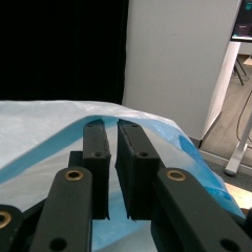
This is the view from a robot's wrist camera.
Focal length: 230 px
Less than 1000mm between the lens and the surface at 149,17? nope
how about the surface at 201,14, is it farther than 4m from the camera nope
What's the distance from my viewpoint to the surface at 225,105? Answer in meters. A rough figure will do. 2.87
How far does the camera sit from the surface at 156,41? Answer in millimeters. 1772
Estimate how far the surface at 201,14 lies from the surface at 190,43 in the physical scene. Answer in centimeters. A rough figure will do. 19
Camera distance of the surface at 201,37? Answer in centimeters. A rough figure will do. 165
